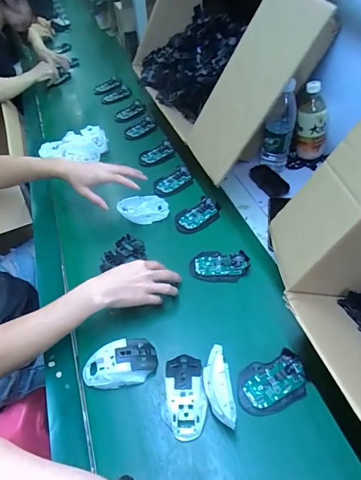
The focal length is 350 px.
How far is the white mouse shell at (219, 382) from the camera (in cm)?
50.1
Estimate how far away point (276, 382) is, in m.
0.518
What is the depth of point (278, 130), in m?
0.789
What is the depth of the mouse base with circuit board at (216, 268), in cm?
68.2
